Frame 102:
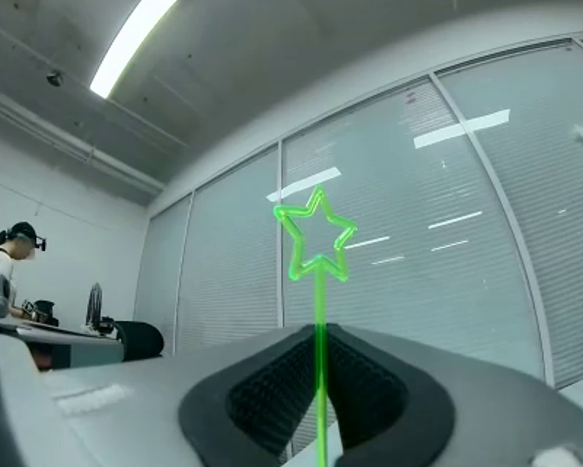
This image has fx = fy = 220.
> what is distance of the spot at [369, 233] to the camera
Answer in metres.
0.96
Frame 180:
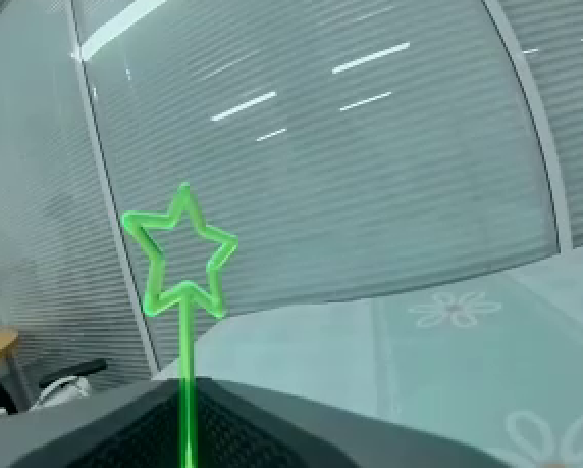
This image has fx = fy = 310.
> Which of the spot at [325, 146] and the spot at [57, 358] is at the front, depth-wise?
spot at [325, 146]
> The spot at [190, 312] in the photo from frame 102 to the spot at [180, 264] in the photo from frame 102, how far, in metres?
0.48
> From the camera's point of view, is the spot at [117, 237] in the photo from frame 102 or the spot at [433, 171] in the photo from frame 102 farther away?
spot at [117, 237] in the photo from frame 102
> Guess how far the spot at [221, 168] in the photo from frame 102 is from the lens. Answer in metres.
1.90
